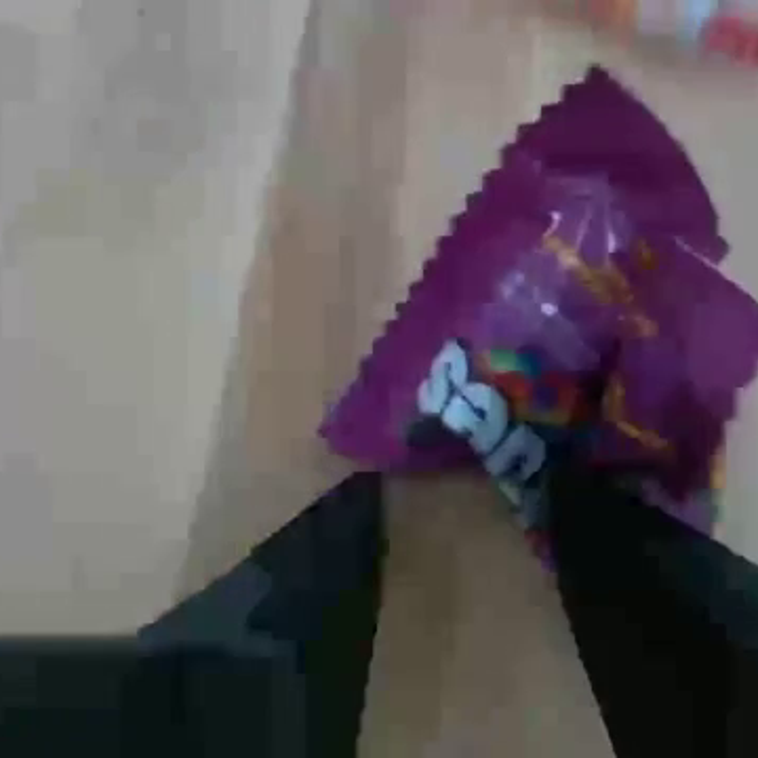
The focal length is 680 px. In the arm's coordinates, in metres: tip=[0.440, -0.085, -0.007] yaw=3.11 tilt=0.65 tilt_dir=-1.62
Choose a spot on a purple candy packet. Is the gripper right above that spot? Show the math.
Purple candy packet: at (577, 346)
Spot straight below the gripper: (475, 504)
Gap right in the image ≈ 0.011 m
Gap up in the image ≈ 0.017 m
Image right, in the arm's axes = (cos(yaw), sin(yaw)) = (cos(3.11), sin(3.11)) = (-1.000, 0.032)
Image up, in the arm's axes = (-sin(yaw), cos(yaw)) = (-0.032, -1.000)
Move = gap right × image right + gap up × image up = 0.011 × (-1.000, 0.032) + 0.017 × (-0.032, -1.000) = (-0.012, -0.017) m
Target = tip + move = (0.440, -0.085) + (-0.012, -0.017) = (0.428, -0.102) m
Length of the move = √((-0.012)² + (-0.017)²) = 0.021 m
Lined up (within 0.02 m)? 0.021 ≥ 0.02, so no
